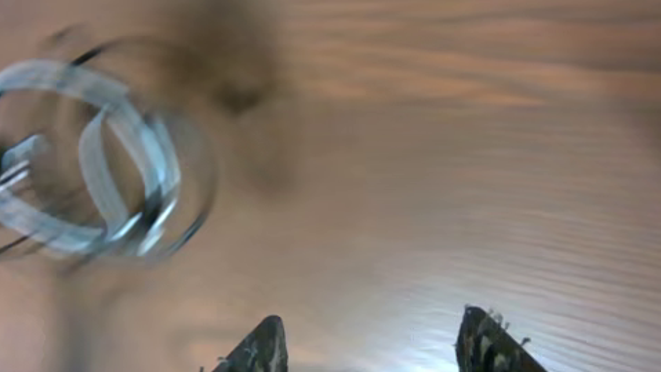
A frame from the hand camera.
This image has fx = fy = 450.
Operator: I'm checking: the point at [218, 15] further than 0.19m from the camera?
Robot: Yes
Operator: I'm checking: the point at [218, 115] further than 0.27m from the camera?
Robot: Yes
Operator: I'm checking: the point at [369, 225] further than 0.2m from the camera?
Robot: Yes
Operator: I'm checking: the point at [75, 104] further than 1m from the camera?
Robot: No
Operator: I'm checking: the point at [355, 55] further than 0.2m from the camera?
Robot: Yes
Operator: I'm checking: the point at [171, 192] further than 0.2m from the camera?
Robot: Yes
